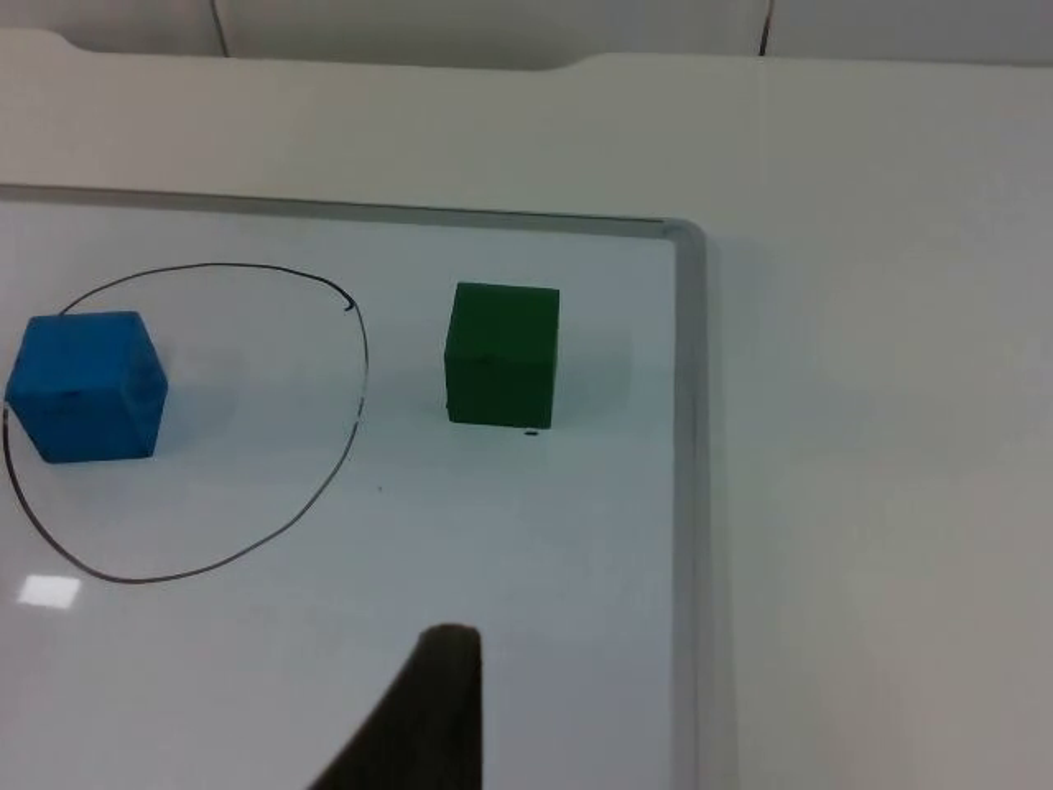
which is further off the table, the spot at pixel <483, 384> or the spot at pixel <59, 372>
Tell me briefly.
It's the spot at pixel <59, 372>.
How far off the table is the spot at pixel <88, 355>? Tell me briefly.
It's 0.053m up.
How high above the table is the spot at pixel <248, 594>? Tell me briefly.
It's 0.000m up.
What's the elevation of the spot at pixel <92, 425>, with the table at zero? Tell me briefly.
It's 0.029m up.
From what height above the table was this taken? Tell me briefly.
It's 0.372m up.
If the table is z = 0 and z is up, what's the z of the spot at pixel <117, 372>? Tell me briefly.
It's 0.052m up.
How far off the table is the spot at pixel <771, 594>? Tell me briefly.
It's 0.000m up.
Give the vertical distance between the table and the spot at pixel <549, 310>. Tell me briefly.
It's 0.054m up.
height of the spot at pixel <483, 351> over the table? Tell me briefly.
It's 0.052m up.
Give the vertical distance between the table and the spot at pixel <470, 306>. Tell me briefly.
It's 0.055m up.
